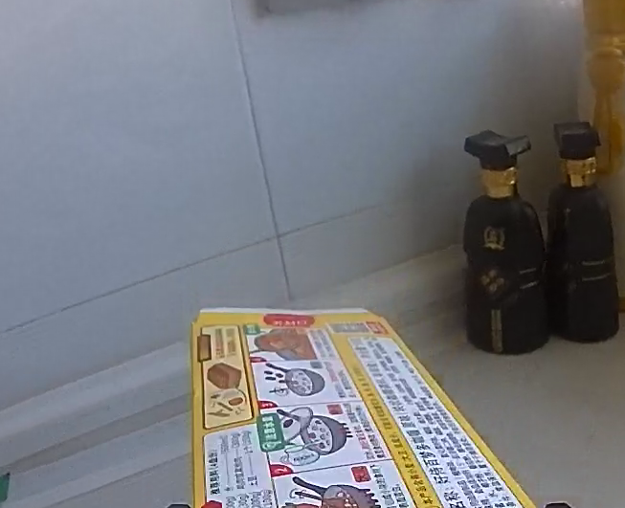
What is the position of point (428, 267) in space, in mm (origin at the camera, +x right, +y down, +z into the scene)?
(81, 9, 506)

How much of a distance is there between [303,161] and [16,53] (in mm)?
189

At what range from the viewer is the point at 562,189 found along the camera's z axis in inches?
18.36

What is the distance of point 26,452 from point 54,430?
2.4cm

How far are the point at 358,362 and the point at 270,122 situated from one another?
0.29 m

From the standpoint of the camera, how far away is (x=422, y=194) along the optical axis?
0.50 m

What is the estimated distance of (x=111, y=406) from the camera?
17.12 inches

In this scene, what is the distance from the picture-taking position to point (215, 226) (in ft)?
1.46

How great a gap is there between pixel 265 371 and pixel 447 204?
36.4 cm

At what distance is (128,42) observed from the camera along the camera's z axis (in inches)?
15.42

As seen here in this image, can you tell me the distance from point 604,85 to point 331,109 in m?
0.18

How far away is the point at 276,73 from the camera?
1.419ft

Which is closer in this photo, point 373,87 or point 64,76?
point 64,76

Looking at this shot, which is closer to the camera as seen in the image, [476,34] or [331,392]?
[331,392]

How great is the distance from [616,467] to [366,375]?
267 mm

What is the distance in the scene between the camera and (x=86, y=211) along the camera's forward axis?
0.41m

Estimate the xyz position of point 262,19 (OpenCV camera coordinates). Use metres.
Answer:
(-0.031, -0.140, 0.418)

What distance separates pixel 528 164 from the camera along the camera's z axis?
1.598 ft

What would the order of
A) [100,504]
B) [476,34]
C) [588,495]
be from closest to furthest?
[588,495] < [100,504] < [476,34]

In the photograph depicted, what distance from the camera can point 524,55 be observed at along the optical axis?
0.50 m

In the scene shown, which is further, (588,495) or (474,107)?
(474,107)

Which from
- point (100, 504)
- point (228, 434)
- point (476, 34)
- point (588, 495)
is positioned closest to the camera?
point (228, 434)

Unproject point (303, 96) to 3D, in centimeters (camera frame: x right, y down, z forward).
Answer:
(-0.6, -9.8, 44.3)
